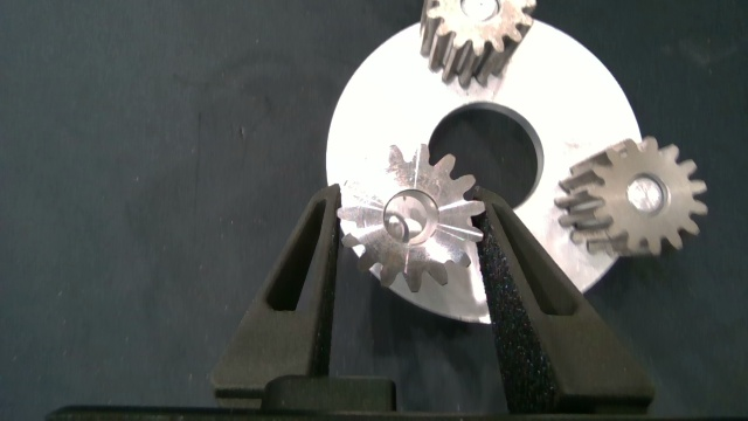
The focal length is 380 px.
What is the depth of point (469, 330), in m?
0.163
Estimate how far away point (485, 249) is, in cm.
11.0
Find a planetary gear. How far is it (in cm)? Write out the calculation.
Position in the image: (629, 204)
Opposite edges: (631, 140), (631, 254)
Size in pixels = 254 - 140 = 114 px
Real size ≈ 4.1 cm
Depth = focal length · real size / size in pixels = 380 · 4.1 / 114 = 13.7 cm
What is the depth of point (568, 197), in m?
0.153
